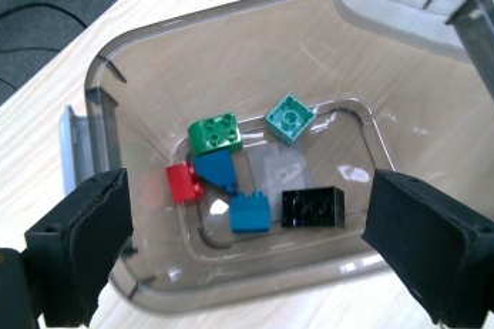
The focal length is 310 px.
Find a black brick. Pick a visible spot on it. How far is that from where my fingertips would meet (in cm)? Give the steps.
Where the fingertips would meet: at (249, 191), depth ≈ 11.4 cm
Black brick: at (312, 208), depth ≈ 25.0 cm
Forward = object depth − fingertip depth = 25.0 − 11.4 = 13.6 cm
Right of the fingertips ≈ 6.2 cm
Down from the fingertips ≈ 2.3 cm
Distance = √(forward² + right² + down²) = √(13.6² + 6.2² + 2.3²) = 15.1 cm
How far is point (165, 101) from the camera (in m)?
0.247
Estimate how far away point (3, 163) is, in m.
0.318
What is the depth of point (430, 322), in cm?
24.5
